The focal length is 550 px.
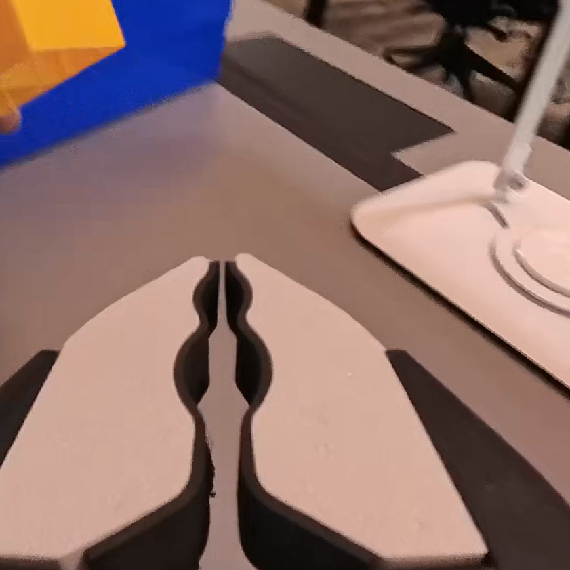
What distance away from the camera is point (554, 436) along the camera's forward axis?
26.0 cm

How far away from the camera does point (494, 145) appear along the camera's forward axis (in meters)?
0.481

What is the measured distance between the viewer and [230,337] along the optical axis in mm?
270

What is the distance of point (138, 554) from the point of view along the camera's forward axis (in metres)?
0.065

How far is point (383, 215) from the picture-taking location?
0.367 m

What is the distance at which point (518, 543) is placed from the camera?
0.223 feet

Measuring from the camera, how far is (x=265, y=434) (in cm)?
7.9

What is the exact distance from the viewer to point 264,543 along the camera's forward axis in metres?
0.072

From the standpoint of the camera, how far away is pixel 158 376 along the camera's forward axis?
88 mm
